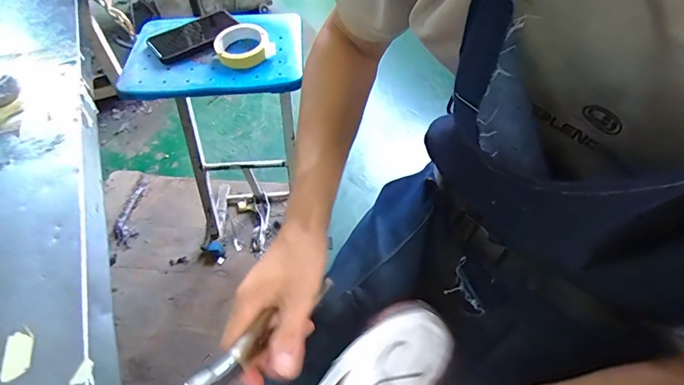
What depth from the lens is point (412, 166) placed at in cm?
148.3

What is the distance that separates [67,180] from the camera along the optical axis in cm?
43.1

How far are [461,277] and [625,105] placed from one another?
0.706ft

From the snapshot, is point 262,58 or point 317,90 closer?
point 317,90

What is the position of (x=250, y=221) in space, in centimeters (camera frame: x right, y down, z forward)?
(-25.5, 8.2, 108.8)

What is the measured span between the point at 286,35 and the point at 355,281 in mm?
539

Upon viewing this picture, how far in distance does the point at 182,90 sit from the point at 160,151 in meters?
0.848

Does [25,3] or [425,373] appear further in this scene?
[25,3]

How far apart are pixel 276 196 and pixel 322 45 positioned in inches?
28.93

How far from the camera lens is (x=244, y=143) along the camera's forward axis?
145.2cm

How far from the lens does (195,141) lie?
2.921ft

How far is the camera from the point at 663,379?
278 millimetres

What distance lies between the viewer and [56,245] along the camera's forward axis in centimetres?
38.4

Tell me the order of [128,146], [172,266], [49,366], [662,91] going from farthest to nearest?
1. [128,146]
2. [172,266]
3. [49,366]
4. [662,91]

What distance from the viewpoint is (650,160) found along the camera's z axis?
0.243 metres

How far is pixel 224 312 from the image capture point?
0.953 meters

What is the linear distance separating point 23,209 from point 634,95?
0.542m

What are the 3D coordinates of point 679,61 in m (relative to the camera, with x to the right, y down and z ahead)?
(0.169, -0.066, 0.195)

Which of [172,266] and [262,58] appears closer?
[262,58]

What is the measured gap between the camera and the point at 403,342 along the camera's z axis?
363 millimetres

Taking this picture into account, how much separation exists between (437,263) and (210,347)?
0.688 meters

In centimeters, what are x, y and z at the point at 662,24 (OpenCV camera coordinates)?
(15.8, -8.3, 19.2)

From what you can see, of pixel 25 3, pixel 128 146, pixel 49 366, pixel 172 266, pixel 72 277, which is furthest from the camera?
pixel 128 146
